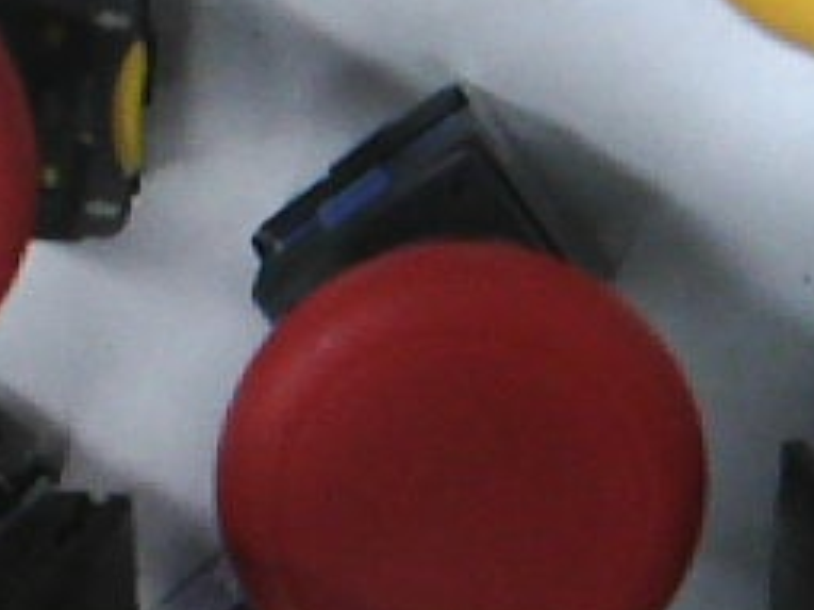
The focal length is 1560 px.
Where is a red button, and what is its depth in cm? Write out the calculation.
Location: (461, 464)
Edges: (218, 479), (703, 479)
Span in pixels = 703 - 218 = 485 px
Actual span ≈ 3.8 cm
Distance = focal length · actual span / span in pixels = 1560 · 3.8 / 485 = 12.2 cm
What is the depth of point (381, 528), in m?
0.120
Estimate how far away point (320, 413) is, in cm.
11.8
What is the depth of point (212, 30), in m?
0.187
